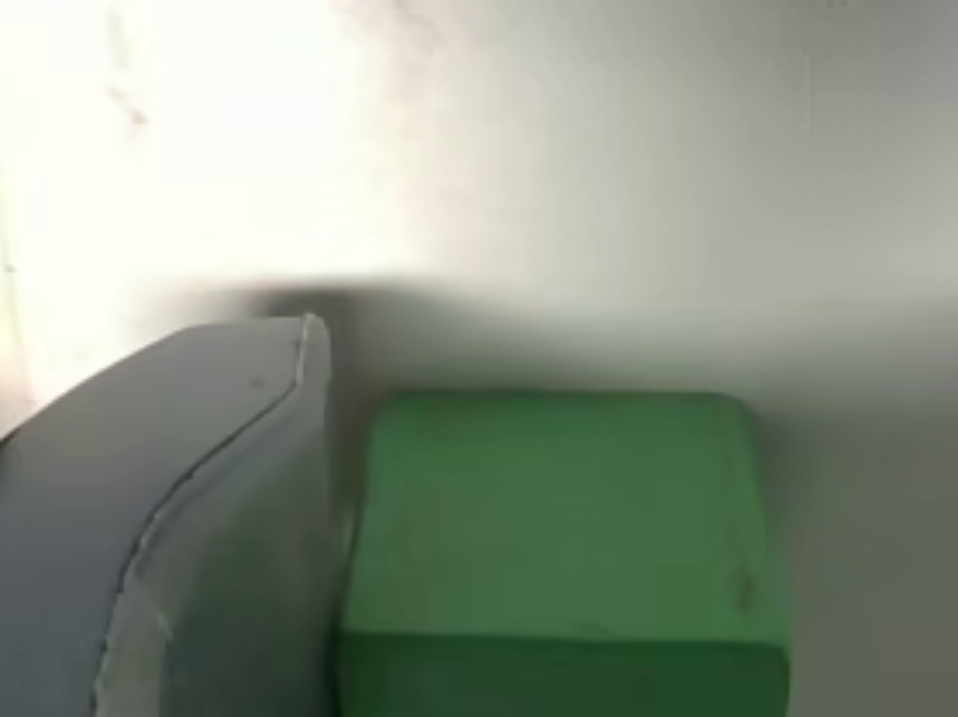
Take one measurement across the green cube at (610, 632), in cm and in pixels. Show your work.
True span ≈ 3.8 cm
Edges: (342, 619), (786, 641)
Apparent span = √((786 − 342)² + (641 − 619)²) = 445 px
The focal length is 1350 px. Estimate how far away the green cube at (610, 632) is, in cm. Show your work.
Distance from the camera = focal length × true span ÷ apparent span = 1350 × 3.8 ÷ 445 = 11.5 cm
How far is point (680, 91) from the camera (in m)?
0.128
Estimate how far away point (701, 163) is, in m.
0.132
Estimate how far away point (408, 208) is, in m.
0.139
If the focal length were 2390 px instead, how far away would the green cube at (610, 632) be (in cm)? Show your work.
Distance from the camera = focal length × true span ÷ apparent span = 2390 × 3.8 ÷ 445 = 20.4 cm
